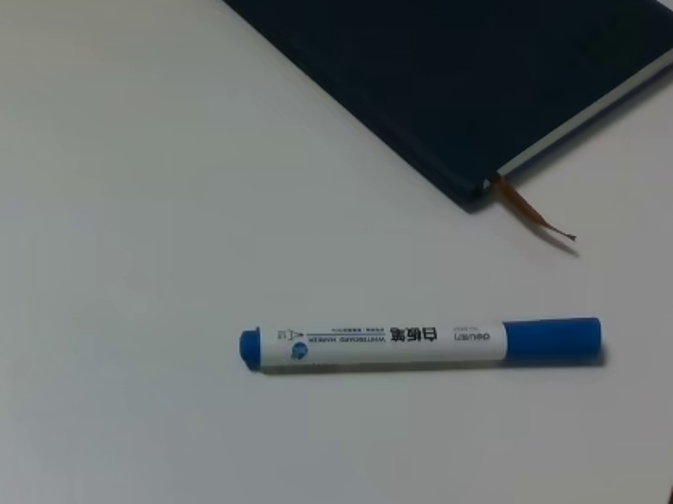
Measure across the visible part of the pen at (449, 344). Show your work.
Physical size ≈ 14.2 cm
Edges: (240, 350), (601, 340)
Size in pixels = √((601 - 240)² + (350 - 340)²) = 361 px
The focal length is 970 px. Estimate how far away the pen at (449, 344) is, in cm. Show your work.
Distance = focal length × physical size / size in pixels = 970 × 14.2 / 361 = 38.2 cm
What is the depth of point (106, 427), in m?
0.377
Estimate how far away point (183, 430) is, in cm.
37.5
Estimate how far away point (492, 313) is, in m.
0.407
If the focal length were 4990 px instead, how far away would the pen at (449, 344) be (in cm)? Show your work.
Distance = focal length × physical size / size in pixels = 4990 × 14.2 / 361 = 196.3 cm
